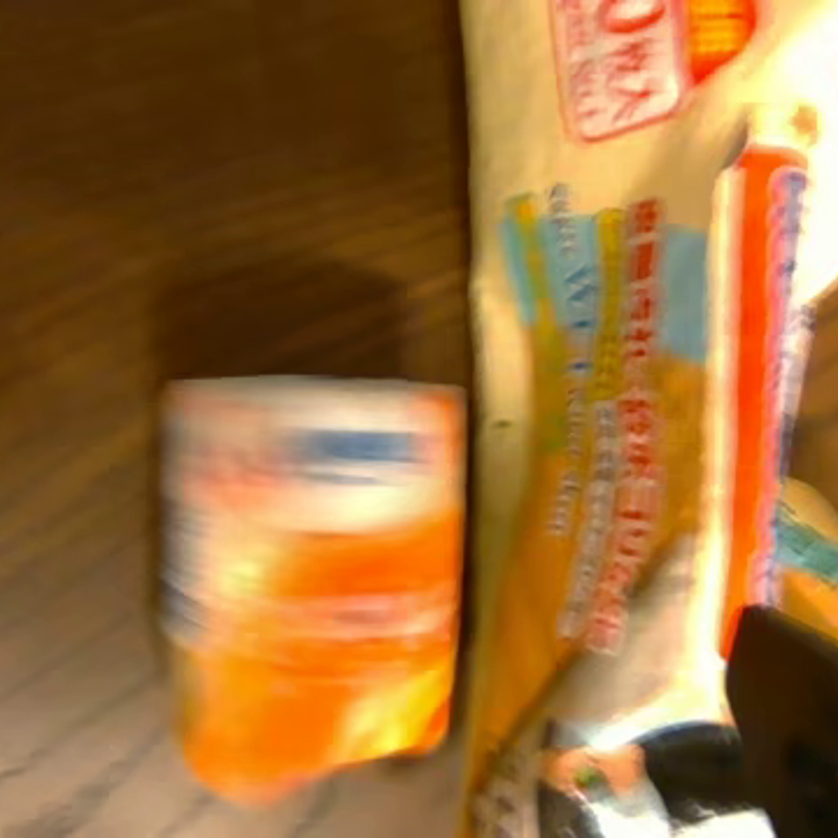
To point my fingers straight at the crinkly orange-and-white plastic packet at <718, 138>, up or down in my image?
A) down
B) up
B) up
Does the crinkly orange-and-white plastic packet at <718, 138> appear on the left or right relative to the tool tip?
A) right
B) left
A) right
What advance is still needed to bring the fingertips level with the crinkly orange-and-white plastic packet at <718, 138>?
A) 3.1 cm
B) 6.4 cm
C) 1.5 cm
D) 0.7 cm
B) 6.4 cm
